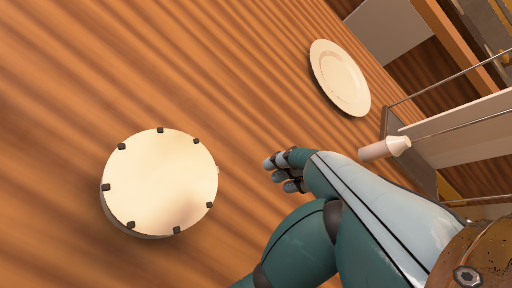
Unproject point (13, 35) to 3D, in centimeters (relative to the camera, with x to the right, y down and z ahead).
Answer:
(-35.3, -15.8, 31.2)

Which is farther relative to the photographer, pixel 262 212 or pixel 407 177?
pixel 407 177

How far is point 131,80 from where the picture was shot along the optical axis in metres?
0.381

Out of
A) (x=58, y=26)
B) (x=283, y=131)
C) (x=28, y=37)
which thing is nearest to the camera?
(x=28, y=37)

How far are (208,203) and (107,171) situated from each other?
11.9 cm

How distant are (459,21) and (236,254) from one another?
2.887 m

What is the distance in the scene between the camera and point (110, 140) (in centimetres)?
33.2

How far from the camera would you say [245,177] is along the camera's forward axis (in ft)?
1.434

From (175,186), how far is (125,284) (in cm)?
15.3

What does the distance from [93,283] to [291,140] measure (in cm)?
44.3

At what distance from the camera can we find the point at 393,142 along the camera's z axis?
23.65 inches

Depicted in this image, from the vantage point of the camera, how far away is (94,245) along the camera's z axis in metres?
0.281

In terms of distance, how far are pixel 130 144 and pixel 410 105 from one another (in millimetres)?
1275

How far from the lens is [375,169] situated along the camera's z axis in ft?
2.330

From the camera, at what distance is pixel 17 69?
0.989ft

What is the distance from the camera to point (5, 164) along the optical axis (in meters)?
0.264

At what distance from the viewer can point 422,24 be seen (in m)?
1.190

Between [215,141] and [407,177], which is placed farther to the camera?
[407,177]

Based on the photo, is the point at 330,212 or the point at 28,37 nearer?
the point at 330,212

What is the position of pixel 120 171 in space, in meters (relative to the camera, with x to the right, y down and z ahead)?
(-0.152, 0.031, 0.241)

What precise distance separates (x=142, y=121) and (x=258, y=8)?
0.529m

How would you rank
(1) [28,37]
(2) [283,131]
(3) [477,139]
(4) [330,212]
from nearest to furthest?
(4) [330,212] < (1) [28,37] < (2) [283,131] < (3) [477,139]

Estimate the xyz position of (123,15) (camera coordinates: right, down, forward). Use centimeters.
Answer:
(-25.7, -24.9, 41.6)
